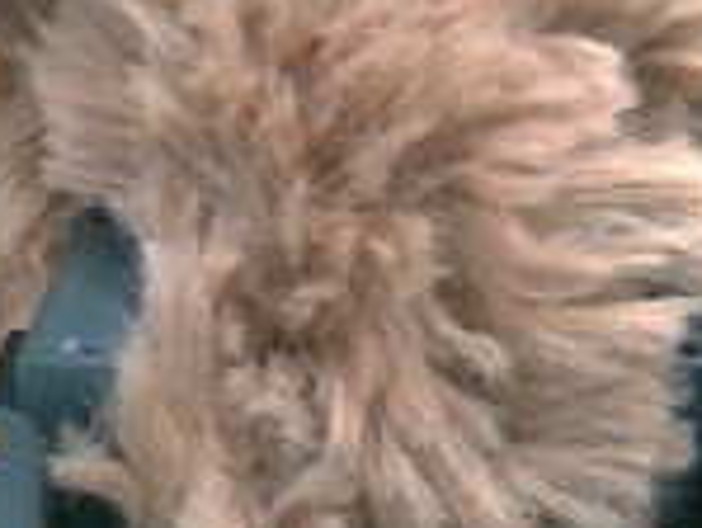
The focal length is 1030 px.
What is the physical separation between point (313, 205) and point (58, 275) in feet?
0.07

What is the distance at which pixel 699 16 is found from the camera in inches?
2.97

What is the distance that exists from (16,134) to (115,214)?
0.01 m

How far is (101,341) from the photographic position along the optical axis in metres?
0.07

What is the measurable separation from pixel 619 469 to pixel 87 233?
0.147 feet

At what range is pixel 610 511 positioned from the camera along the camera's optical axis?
7.3 centimetres

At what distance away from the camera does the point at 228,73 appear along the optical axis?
0.07m

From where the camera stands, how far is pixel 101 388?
73 millimetres

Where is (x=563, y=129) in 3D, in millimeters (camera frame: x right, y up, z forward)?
(14, 9, 72)

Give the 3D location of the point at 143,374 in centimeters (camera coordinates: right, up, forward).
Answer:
(-1.5, -0.8, 7.2)

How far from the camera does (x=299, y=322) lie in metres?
0.07

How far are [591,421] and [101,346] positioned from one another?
0.115 feet

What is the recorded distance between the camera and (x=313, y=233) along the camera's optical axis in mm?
71

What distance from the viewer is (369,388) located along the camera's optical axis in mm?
70

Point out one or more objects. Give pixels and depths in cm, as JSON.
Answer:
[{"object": "plush toy", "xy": [388, 124], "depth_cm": 7.2}]
